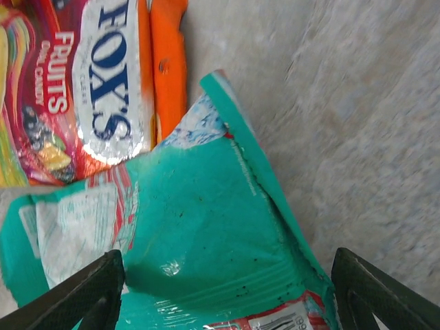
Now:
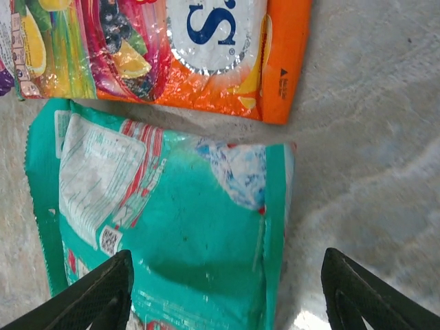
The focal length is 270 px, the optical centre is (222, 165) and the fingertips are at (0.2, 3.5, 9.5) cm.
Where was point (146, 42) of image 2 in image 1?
[63, 141]
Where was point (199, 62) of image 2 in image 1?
[107, 153]
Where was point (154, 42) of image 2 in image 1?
[69, 140]
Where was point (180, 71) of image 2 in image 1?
[93, 162]
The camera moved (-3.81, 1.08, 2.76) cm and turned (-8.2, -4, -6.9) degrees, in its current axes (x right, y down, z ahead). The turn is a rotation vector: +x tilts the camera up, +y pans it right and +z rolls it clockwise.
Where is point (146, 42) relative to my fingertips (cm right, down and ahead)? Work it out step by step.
In image 1: (63, 141)
Lens distortion: small
Without the rotation = (63, 141) rotated by (8.2, 4, 6.9) degrees = (90, 85)
Shift in x = 90 - 146 = -56 px
Pixels from centre = 90 - 222 = -132 px
Depth = (focal length * move right - pixels from centre * move ahead) / shift = (270 * (-3.81) - (-132) * 2.76) / (-56) = (-1028.7 - (-364.32)) / (-56) = -664.38 / (-56) = 11.9 cm
Right of the camera = (x - centre x) * depth / focal length = (146 - 222) * 11.9 / 270 = -3.3 cm
Down from the camera = (y - centre y) * depth / focal length = (42 - 165) * 11.9 / 270 = -5.4 cm
Offset = (right, down, depth) - fingertips = (-3.3, -5.4, 11.9) - (0.2, 3.5, 9.5) = (-3.5, -8.9, 2.4) cm
Between the fingers? no
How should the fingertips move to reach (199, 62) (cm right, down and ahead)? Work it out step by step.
In image 1: (107, 153)
Lens distortion: small
Without the rotation = (107, 153) rotated by (8.2, 4, 6.9) degrees = (131, 102)
Shift in x = 131 - 199 = -68 px
Pixels from centre = 131 - 222 = -91 px
Depth = (focal length * move right - pixels from centre * move ahead) / shift = (270 * (-3.81) - (-91) * 2.76) / (-68) = (-1028.7 - (-251.16)) / (-68) = -777.54 / (-68) = 11.4 cm
Right of the camera = (x - centre x) * depth / focal length = (199 - 222) * 11.4 / 270 = -1.0 cm
Down from the camera = (y - centre y) * depth / focal length = (62 - 165) * 11.4 / 270 = -4.3 cm
Offset = (right, down, depth) - fingertips = (-1.0, -4.3, 11.4) - (0.2, 3.5, 9.5) = (-1.2, -7.8, 1.9) cm
Between the fingers? no
